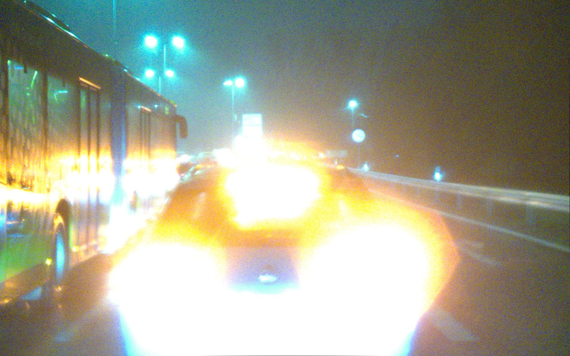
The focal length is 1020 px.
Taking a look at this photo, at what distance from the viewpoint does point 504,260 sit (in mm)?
15607

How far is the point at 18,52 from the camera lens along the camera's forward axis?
7.27 meters

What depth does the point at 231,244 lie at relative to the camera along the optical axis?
5.56 m

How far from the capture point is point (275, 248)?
18.0ft

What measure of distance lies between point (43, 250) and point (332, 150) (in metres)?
4.59

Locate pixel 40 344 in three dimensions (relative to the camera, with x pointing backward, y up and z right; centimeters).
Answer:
(-838, -139, -200)

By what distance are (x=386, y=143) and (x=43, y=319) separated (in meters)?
54.6

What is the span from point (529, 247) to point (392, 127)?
1815 inches

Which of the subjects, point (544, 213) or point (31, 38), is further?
point (544, 213)

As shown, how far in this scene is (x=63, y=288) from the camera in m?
10.3

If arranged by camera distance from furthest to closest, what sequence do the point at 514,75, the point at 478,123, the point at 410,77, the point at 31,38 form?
the point at 410,77 > the point at 478,123 > the point at 514,75 > the point at 31,38

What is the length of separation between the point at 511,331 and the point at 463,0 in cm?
4376

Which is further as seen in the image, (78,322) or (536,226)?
(536,226)

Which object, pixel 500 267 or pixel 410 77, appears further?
pixel 410 77

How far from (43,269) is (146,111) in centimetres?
765

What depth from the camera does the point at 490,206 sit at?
2962 cm

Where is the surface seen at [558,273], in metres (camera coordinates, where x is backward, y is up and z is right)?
(-13.55, -1.32, 3.67)

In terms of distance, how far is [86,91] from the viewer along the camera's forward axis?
11216mm

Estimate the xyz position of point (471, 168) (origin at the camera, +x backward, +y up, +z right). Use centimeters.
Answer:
(-4835, 26, 897)

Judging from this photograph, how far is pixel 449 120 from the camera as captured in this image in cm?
6133

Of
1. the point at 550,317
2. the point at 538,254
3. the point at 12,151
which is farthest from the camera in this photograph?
the point at 538,254

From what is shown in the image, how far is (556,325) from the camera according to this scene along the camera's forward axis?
9.52m

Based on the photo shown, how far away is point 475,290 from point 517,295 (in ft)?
1.58
